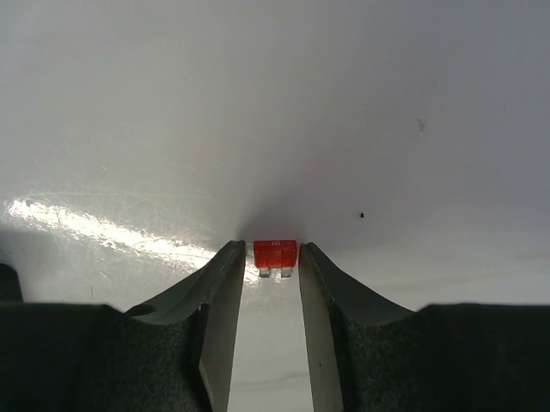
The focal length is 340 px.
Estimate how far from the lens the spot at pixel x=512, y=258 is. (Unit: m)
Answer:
roughly 0.157 metres
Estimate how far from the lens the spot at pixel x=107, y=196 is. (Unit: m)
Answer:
roughly 0.139 metres
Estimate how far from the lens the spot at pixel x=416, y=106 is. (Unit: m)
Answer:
roughly 0.129 metres
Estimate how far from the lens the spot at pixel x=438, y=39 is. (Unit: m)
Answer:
roughly 0.120 metres
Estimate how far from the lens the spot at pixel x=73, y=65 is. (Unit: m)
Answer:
roughly 0.120 metres
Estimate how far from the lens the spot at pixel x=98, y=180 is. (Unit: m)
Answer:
roughly 0.136 metres
